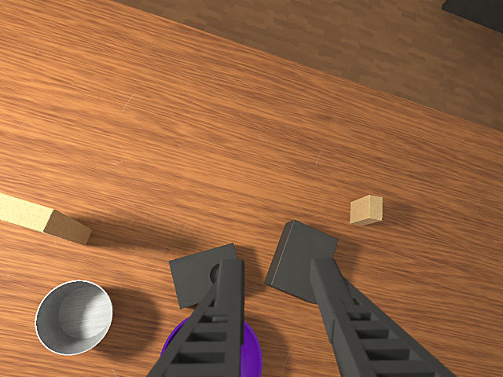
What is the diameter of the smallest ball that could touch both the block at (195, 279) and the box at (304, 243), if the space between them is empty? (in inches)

1

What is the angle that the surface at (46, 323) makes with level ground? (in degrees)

82

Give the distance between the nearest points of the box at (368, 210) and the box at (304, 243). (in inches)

2

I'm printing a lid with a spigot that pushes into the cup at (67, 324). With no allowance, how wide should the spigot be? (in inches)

3

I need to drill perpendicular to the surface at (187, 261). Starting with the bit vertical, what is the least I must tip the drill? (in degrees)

0

